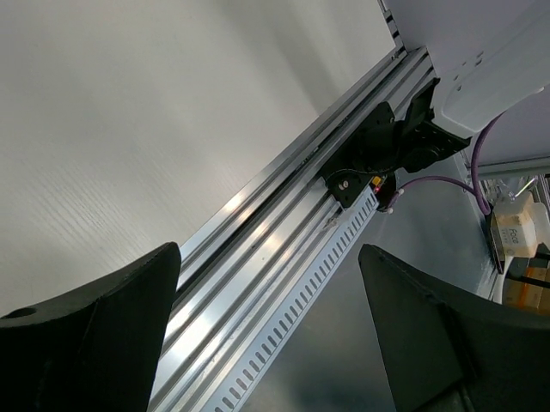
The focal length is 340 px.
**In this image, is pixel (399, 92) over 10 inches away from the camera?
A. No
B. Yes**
B. Yes

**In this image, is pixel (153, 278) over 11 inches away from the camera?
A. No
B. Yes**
A. No

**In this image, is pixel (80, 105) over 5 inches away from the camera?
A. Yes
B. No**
A. Yes

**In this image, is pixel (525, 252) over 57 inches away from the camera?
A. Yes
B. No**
B. No

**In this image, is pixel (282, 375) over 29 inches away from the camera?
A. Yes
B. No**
B. No

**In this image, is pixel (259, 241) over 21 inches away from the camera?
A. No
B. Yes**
A. No

